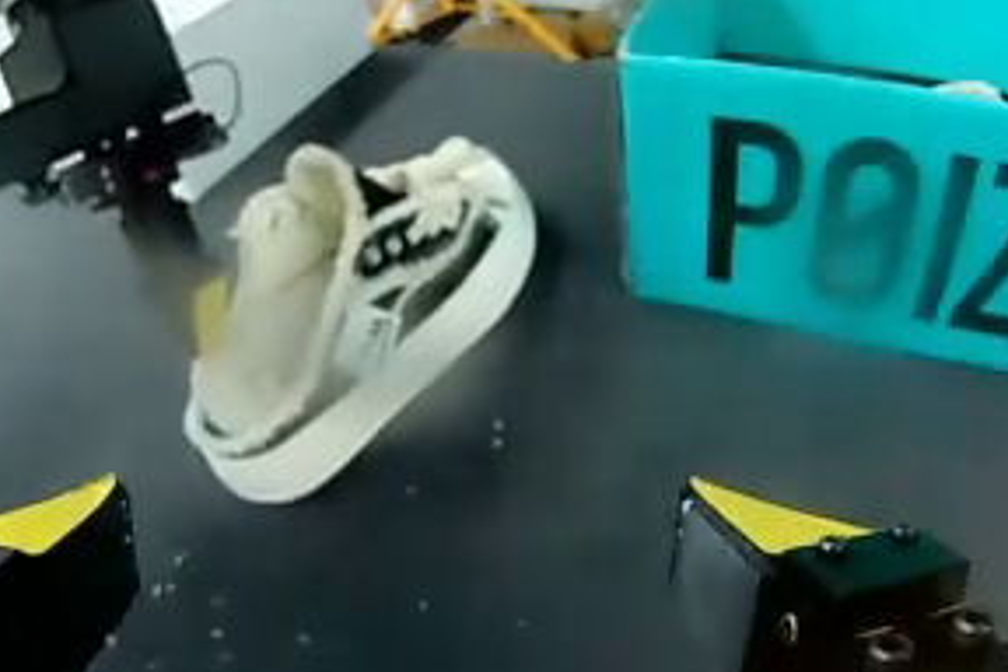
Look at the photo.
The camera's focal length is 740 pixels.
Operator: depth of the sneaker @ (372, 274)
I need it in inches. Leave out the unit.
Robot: 14.4
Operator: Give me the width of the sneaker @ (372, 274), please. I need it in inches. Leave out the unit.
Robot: 5.4
